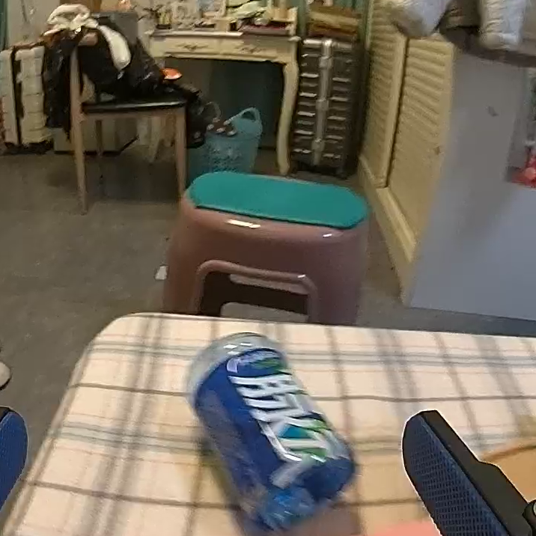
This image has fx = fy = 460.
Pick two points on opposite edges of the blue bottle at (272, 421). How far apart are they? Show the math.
Actual size: about 6.0 cm
Edges: (218, 452), (311, 401)
Size in pixels = sqrt((311 - 218)^2 + (452 - 401)^2) = 106 px
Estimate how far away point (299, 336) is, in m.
0.40
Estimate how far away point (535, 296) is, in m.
1.23
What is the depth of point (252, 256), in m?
0.72
